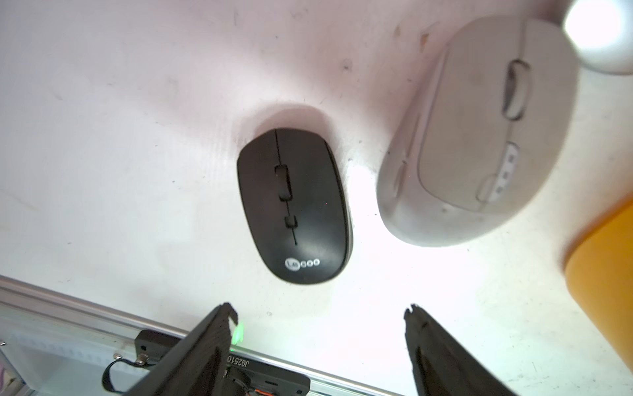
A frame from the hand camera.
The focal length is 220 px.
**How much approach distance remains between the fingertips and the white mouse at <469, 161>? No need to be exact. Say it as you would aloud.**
nineteen millimetres

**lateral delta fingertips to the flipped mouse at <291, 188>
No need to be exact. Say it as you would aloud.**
left thirteen millimetres

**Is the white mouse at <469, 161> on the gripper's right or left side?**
right

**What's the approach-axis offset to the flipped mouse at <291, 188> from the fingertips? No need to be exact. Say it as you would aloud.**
thirty-nine millimetres

